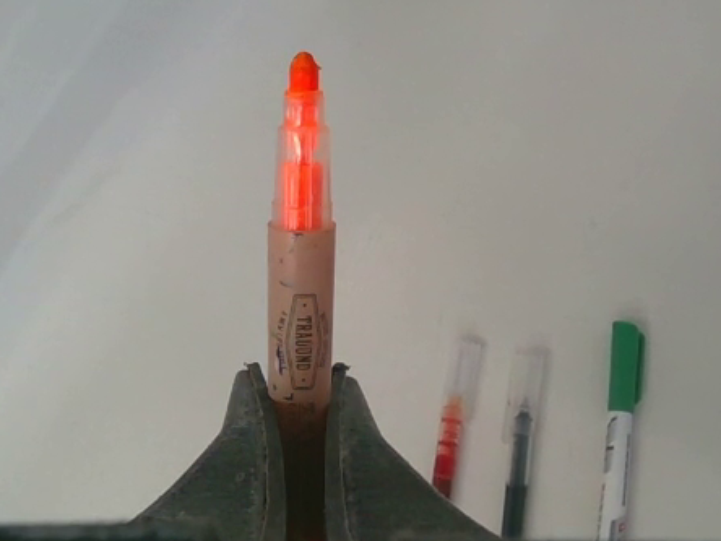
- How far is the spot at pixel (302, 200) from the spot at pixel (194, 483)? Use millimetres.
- 45 mm.
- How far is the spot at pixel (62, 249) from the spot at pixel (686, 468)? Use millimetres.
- 394 mm.
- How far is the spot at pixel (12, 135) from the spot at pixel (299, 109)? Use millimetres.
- 509 mm.
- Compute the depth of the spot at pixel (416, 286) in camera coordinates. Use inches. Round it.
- 15 in.
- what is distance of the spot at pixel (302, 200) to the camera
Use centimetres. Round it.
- 11 cm.
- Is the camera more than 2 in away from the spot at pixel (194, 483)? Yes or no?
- Yes.
